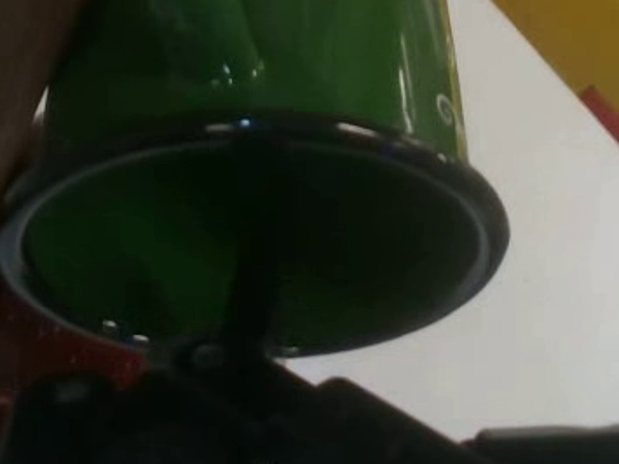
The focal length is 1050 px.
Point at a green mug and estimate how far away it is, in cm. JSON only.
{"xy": [253, 102], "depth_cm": 16.6}
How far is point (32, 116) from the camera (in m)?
0.21
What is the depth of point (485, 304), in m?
0.48
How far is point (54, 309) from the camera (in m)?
0.21
